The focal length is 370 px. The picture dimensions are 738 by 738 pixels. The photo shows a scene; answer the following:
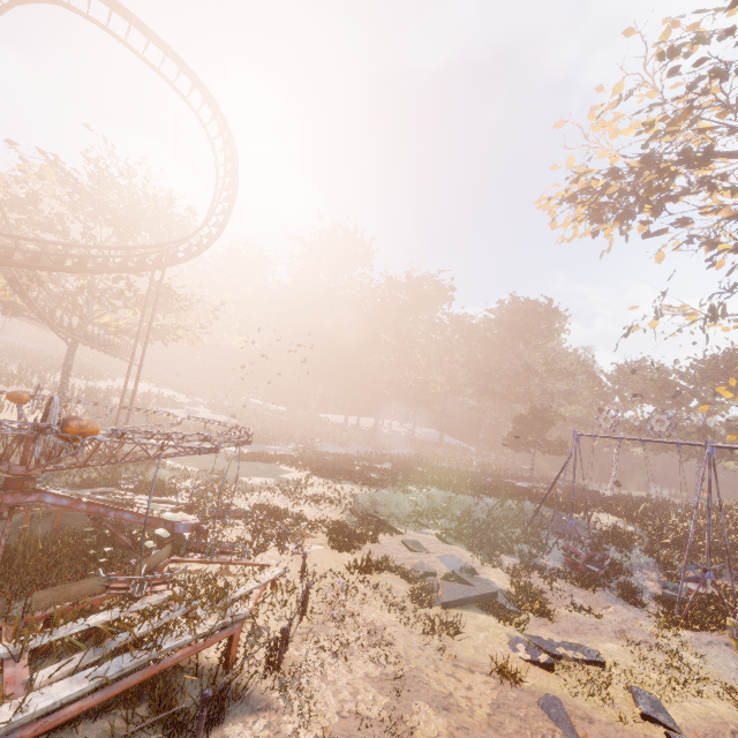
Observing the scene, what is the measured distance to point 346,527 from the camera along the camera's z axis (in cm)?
1631

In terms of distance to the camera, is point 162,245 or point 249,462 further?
point 249,462

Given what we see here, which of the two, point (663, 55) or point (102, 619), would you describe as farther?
point (663, 55)

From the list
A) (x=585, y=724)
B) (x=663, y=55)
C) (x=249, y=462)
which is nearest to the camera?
(x=585, y=724)

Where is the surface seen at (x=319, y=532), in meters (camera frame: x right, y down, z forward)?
(-2.05, 6.83, 15.44)

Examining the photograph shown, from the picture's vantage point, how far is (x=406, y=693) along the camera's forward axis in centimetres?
673

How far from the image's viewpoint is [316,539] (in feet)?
47.2

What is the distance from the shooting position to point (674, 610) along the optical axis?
12.5 meters

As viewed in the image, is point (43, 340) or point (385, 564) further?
point (43, 340)

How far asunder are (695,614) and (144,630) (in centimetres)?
1744

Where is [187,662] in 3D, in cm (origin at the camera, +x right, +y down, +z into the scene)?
(-340, 549, 691)

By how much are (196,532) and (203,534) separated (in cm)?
25

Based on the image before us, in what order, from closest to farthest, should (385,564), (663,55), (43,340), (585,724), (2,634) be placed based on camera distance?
(2,634) → (585,724) → (385,564) → (663,55) → (43,340)

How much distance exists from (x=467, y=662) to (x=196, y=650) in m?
6.03

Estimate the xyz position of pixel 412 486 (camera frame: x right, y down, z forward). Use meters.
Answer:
(2.99, 8.08, 25.48)

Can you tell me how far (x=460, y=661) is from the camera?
8477mm

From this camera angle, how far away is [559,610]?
39.5 feet

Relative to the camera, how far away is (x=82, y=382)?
42.8 m

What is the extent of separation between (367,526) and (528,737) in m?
11.7

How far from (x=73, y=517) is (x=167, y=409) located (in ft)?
107

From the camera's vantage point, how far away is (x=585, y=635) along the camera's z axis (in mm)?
10586

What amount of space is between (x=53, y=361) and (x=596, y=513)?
59313mm

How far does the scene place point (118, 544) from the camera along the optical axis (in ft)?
33.5
